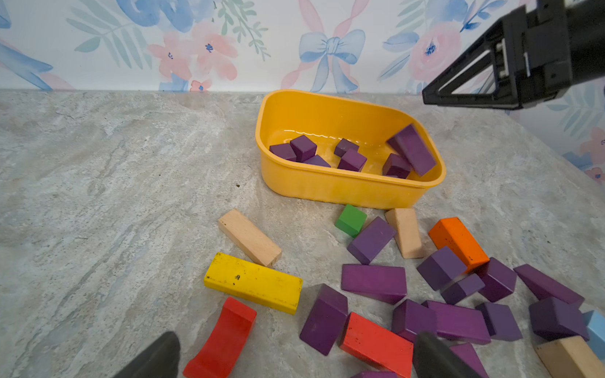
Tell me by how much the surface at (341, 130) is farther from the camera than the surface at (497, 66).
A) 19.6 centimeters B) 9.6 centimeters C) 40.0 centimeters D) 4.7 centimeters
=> A
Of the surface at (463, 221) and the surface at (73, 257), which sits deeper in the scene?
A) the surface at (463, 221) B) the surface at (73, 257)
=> A
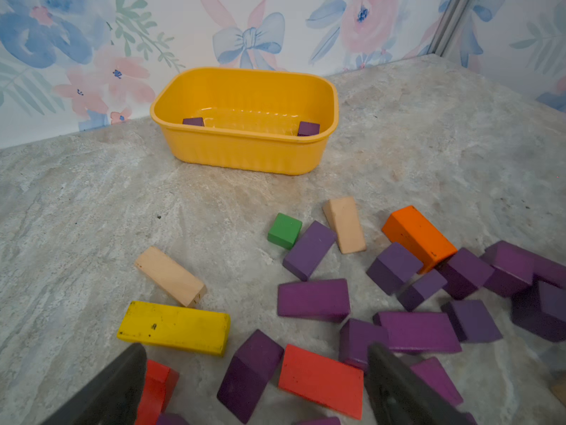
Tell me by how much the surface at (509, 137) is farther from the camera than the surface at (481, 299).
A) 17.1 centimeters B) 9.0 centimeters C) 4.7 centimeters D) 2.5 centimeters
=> A
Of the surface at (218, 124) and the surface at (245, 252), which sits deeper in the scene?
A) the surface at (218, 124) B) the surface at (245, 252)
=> A
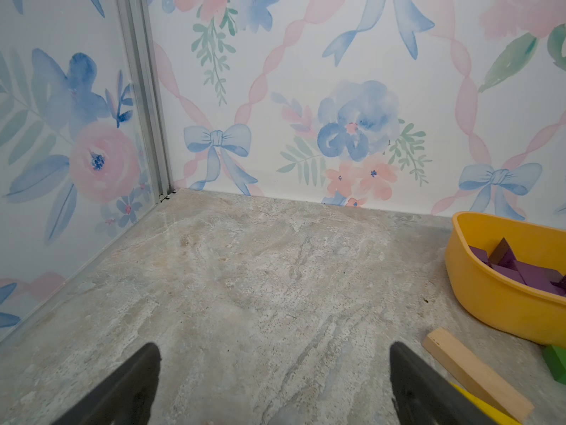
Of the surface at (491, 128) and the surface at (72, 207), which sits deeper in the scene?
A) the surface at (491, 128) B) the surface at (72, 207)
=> A
